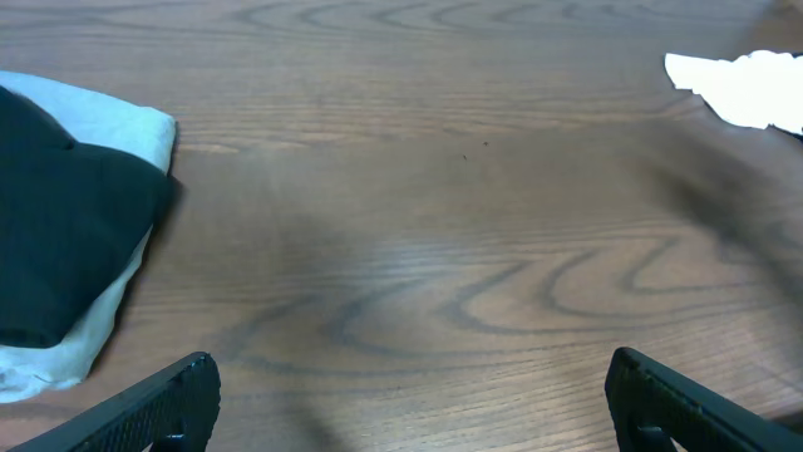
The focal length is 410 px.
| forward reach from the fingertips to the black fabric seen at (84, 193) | 217 mm |
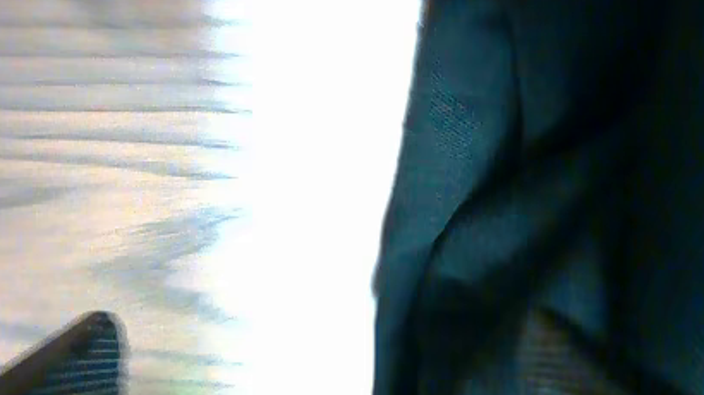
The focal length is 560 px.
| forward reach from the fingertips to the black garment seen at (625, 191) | 29 mm |
